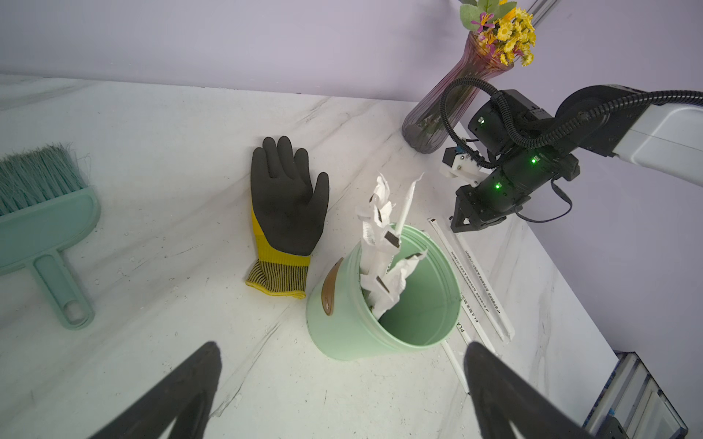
Looking at this photo, what's the depth of the point at column 61, row 227?
[a] 0.12 meters [b] 0.26 meters
b
I need to know which of the point at column 56, row 414 and the point at column 585, row 104 is farther from the camera.
[a] the point at column 56, row 414 [b] the point at column 585, row 104
b
Depth-wise, which is further back, the point at column 402, row 234 or the point at column 612, row 379?
[a] the point at column 612, row 379 [b] the point at column 402, row 234
a
depth of the point at column 261, row 133
[a] 0.23 meters [b] 0.12 meters [c] 0.79 meters [d] 0.42 meters
d
Estimate the camera's range to the point at column 130, row 393.
[a] 0.23 meters [b] 0.40 meters
a
